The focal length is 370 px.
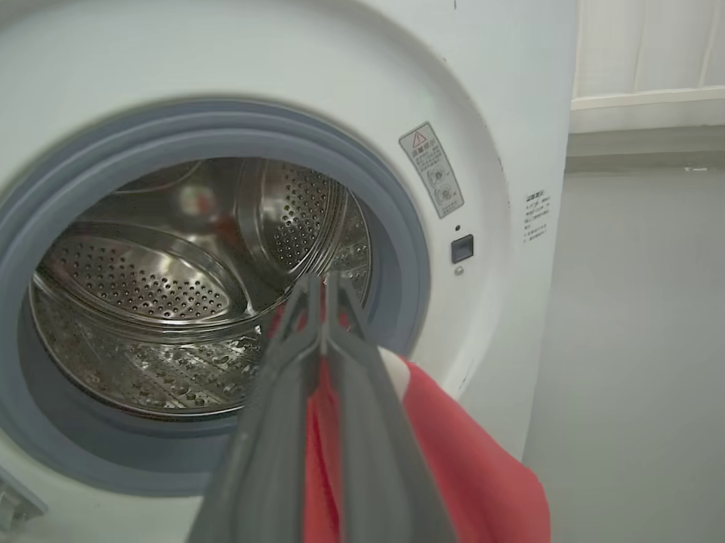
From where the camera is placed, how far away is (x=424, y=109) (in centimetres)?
26.0

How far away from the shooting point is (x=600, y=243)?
1.13 metres

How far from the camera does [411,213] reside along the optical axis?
0.30 meters

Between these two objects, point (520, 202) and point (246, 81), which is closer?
point (246, 81)

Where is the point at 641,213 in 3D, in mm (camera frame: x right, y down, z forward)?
(887, -185, 1234)

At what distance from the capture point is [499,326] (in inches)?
15.34

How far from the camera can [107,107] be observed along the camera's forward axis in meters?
0.18

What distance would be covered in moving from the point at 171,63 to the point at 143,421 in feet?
1.03

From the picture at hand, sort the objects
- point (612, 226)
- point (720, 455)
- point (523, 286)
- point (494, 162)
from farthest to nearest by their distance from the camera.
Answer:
point (612, 226), point (720, 455), point (523, 286), point (494, 162)

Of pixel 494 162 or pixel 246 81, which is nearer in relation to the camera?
pixel 246 81

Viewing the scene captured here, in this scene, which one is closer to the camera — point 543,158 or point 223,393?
point 543,158

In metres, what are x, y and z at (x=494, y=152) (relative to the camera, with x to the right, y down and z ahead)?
(0.100, -0.091, 0.290)

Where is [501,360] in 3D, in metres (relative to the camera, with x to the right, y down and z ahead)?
(0.151, 0.098, 0.422)

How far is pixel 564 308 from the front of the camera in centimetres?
94.6

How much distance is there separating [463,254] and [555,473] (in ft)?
1.66

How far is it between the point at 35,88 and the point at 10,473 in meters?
0.29

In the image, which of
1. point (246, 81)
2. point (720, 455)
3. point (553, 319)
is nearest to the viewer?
point (246, 81)

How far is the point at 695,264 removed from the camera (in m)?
1.00

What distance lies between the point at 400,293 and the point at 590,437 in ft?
1.81

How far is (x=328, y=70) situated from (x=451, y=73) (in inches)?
3.23

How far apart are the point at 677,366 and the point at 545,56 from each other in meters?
0.78

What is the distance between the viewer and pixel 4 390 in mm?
230

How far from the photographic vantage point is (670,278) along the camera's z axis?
973 mm
